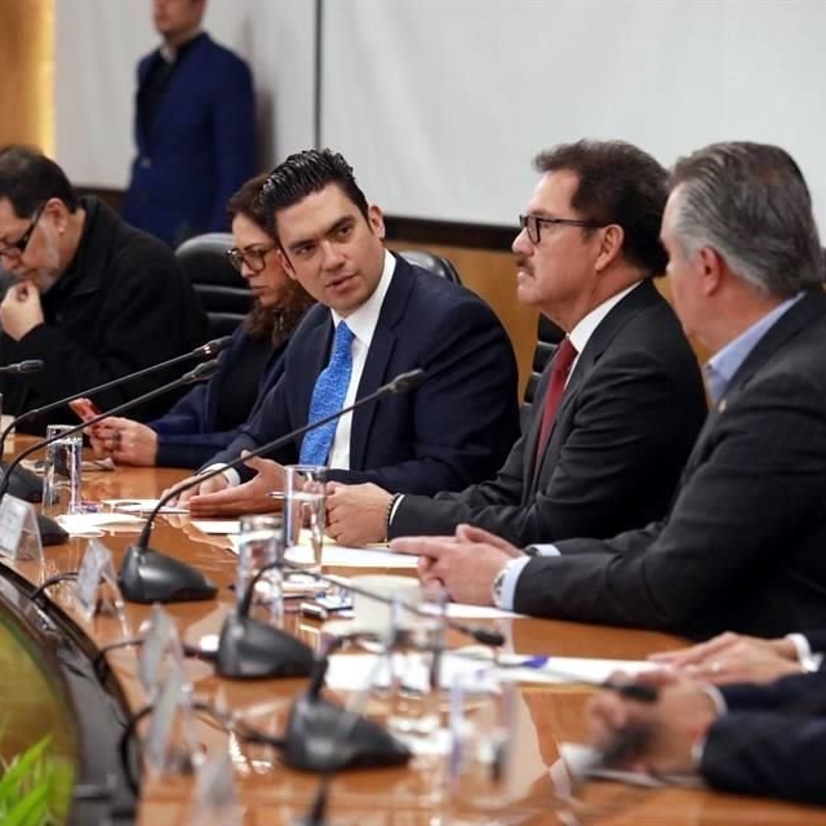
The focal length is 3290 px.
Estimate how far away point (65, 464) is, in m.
5.605
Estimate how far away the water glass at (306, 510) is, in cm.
440.1
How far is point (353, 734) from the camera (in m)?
2.997
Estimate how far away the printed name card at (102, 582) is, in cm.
413.2
